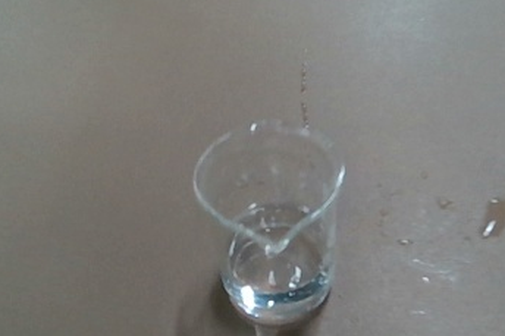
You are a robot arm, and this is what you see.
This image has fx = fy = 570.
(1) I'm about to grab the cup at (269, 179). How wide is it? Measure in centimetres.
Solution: 5.1 cm
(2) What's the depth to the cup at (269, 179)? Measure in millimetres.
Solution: 258 mm
